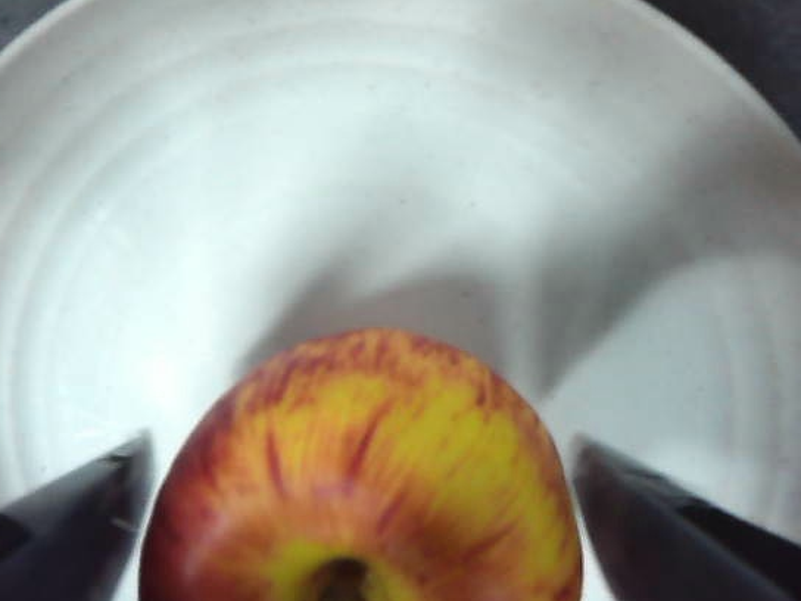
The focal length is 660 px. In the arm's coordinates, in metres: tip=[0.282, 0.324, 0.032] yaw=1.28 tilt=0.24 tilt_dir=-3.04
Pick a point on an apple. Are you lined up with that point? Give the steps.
Apple: pixel (362, 511)
Where the gripper would land: (364, 453)
Offset right in the picture ≈ 0.003 m
Offset up in the picture ≈ 0.009 m (measured in the arm's xy plane; from this camera angle, the point appears below the landing spot)
Picture right, in the arm's axes = (cos(yaw), sin(yaw)) = (cos(1.28), sin(1.28)) = (0.287, 0.958)
Picture up, in the arm's axes = (-sin(yaw), cos(yaw)) = (-0.958, 0.287)
Move = offset right × picture right + offset up × picture up = 0.003 × (0.287, 0.958) + 0.009 × (-0.958, 0.287) = (-0.008, 0.005) m
Target = tip + move = (0.282, 0.324) + (-0.008, 0.005) = (0.274, 0.329) m
Length of the move = √((-0.008)² + 0.005²) = 0.009 m
Lined up (within 0.02 m)? 0.009 < 0.02, so yes
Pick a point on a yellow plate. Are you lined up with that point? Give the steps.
Yellow plate: pixel (324, 167)
Where the gripper would land: (364, 453)
Offset right in the picture ≈ -0.010 m
Offset up in the picture ≈ 0.058 m
Picture right, in the arm's axes = (cos(yaw), sin(yaw)) = (cos(1.28), sin(1.28)) = (0.287, 0.958)
Picture up, in the arm's axes = (-sin(yaw), cos(yaw)) = (-0.958, 0.287)
Move = offset right × picture right + offset up × picture up = -0.010 × (0.287, 0.958) + 0.058 × (-0.958, 0.287) = (-0.058, 0.007) m
Target = tip + move = (0.282, 0.324) + (-0.058, 0.007) = (0.224, 0.331) m
Length of the move = √((-0.058)² + 0.007²) = 0.058 m
Lined up (within 0.02 m)? 0.058 ≥ 0.02, so no
